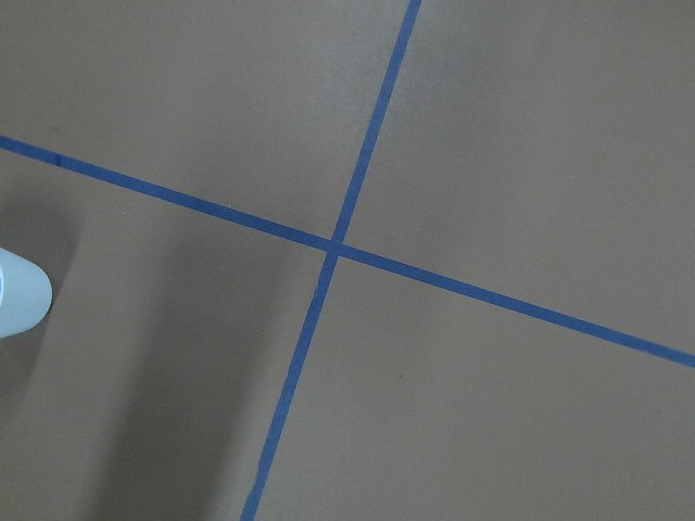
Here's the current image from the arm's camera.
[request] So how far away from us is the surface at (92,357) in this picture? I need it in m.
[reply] 0.391 m
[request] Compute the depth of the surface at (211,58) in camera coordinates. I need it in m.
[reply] 0.425 m
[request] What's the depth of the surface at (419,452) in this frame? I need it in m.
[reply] 0.402 m
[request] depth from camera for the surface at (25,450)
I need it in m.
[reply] 0.379 m
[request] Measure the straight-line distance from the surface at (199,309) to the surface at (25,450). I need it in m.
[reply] 0.166 m
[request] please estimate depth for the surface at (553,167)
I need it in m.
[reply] 0.438 m
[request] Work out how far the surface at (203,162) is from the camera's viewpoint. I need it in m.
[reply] 0.414 m
